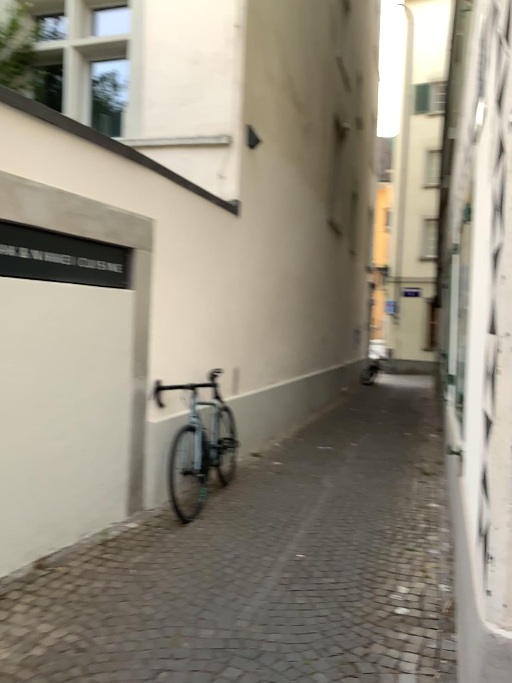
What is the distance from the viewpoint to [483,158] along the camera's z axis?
6.81 ft

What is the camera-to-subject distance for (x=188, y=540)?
3876mm

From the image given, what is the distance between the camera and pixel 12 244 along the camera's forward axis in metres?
3.22

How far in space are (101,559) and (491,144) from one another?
2.93 metres

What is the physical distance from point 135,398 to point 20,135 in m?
1.92

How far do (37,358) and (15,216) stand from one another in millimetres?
782

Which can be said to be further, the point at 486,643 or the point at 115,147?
the point at 115,147

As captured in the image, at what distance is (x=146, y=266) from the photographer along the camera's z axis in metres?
4.28

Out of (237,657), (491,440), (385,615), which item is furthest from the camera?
(385,615)

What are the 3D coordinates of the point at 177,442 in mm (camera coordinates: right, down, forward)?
(-639, 815, 4851)

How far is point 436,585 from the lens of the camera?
3.28m

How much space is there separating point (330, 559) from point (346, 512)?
934 mm

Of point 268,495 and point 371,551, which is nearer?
point 371,551

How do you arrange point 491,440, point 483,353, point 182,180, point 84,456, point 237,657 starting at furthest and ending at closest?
point 182,180, point 84,456, point 237,657, point 483,353, point 491,440

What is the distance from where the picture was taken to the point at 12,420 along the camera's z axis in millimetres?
3192

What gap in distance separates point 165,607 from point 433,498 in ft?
8.75

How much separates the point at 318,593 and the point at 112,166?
287cm

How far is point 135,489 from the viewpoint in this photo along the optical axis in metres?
4.34

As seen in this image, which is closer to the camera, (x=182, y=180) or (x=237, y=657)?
(x=237, y=657)

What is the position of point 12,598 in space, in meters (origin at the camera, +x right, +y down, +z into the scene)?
(-1.19, 1.25, 2.94)

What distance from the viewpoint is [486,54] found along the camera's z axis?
6.63 feet

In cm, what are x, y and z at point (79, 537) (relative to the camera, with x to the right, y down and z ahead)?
(-110, 122, 374)

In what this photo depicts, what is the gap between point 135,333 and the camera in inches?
167
